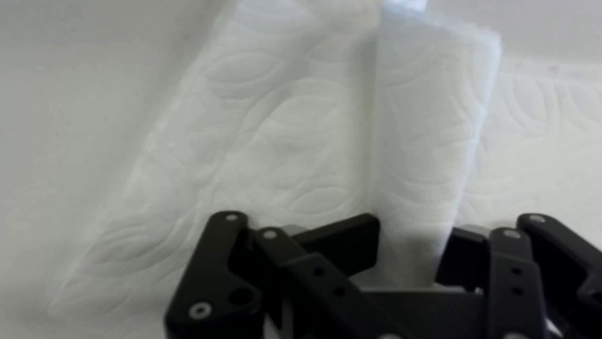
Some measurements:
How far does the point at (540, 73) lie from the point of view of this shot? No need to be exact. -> 6 in
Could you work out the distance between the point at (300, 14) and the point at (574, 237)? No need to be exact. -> 5 in
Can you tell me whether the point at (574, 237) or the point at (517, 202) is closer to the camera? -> the point at (574, 237)
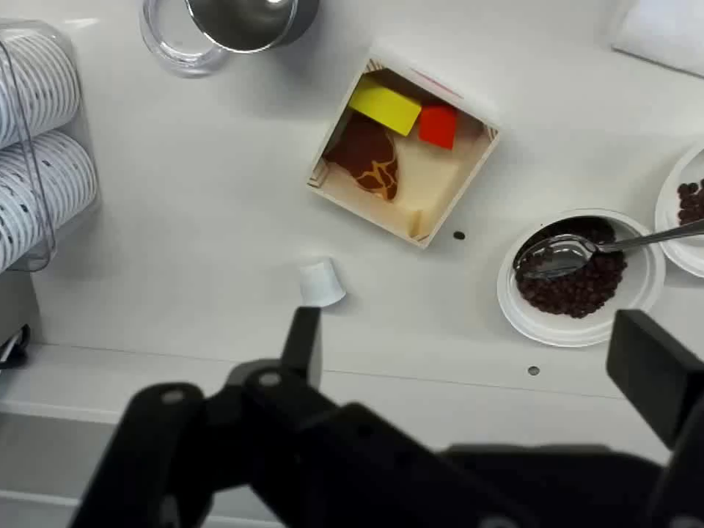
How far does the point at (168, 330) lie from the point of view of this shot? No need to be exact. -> 26 in
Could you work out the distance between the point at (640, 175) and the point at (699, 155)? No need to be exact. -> 2 in
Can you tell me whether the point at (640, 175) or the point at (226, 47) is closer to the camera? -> the point at (226, 47)
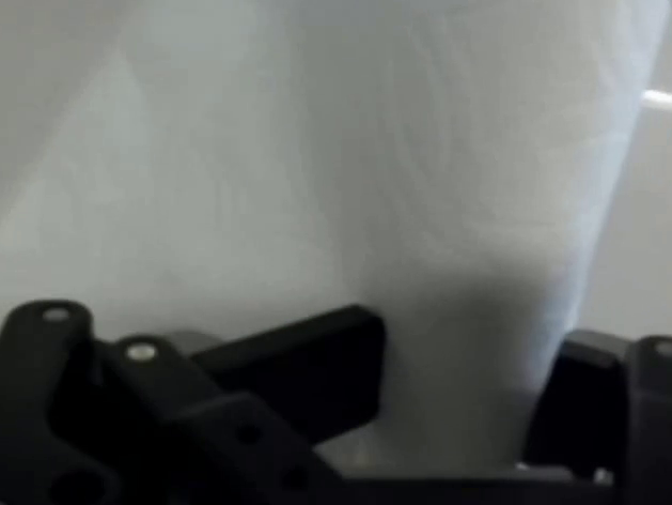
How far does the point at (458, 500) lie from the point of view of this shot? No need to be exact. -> 4 in
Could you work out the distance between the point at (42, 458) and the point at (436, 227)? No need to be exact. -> 3 in
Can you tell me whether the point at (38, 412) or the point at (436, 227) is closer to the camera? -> the point at (38, 412)
